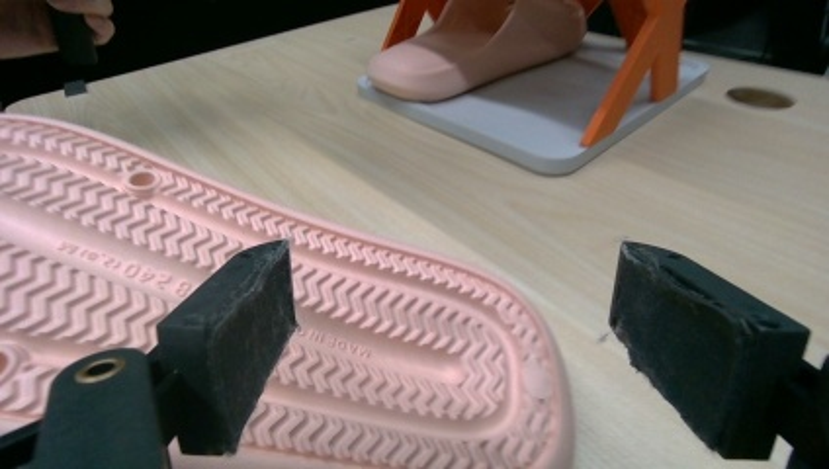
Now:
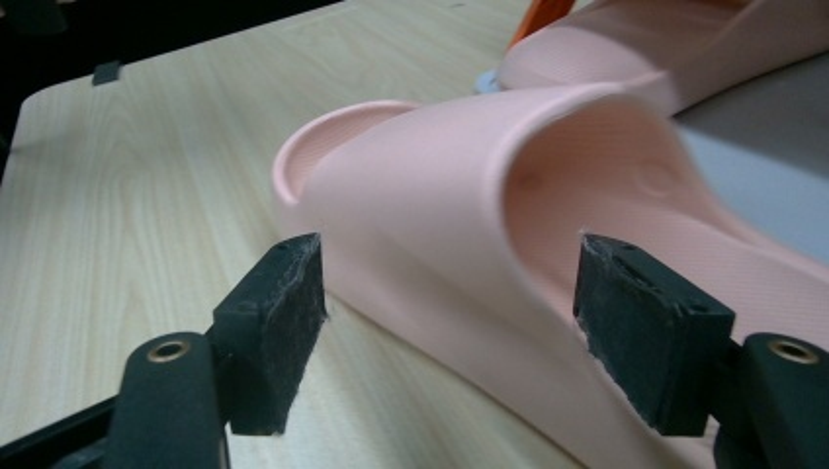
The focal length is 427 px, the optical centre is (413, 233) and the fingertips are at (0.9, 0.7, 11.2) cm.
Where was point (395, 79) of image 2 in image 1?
[307, 84]
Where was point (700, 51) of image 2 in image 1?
[475, 55]
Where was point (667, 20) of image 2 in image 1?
[464, 40]
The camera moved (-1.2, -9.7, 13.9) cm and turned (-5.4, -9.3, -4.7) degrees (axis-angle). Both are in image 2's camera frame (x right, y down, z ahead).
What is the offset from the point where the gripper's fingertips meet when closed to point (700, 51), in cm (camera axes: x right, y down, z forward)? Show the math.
Match in image 1: (475, 55)
Lens distortion: small
Corrected for the turn = (475, 55) rotated by (5.4, 9.3, 4.7) degrees = (571, 6)
Shift in x = 571 - 700 = -129 px
Pixels from centre = 571 - 413 = 158 px
Depth = (focal length * move right - pixels from centre * move ahead) / shift = (427 * (-1.2) - 158 * 13.9) / (-129) = (-512.4 - 2196.2) / (-129) = -2708.6 / (-129) = 21.0 cm
Right of the camera ≈ 14.3 cm
Down from the camera ≈ -9.1 cm
Offset = (right, down, depth) - fingertips = (14.3, -9.1, 21.0) - (0.9, 0.7, 11.2) = (13.4, -9.8, 9.8) cm
Between the fingers? no
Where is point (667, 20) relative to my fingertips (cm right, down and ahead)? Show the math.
Match in image 1: (464, 40)
Lens distortion: small
Corrected for the turn = (464, 40) rotated by (5.4, 9.3, 4.7) degrees = (560, -11)
Shift in x = 560 - 667 = -107 px
Pixels from centre = 560 - 413 = 147 px
Depth = (focal length * move right - pixels from centre * move ahead) / shift = (427 * (-1.2) - 147 * 13.9) / (-107) = (-512.4 - 2043.3) / (-107) = -2555.7 / (-107) = 23.9 cm
Right of the camera ≈ 14.4 cm
Down from the camera ≈ -12.2 cm
Offset = (right, down, depth) - fingertips = (14.4, -12.2, 23.9) - (0.9, 0.7, 11.2) = (13.5, -12.9, 12.7) cm
Between the fingers? no
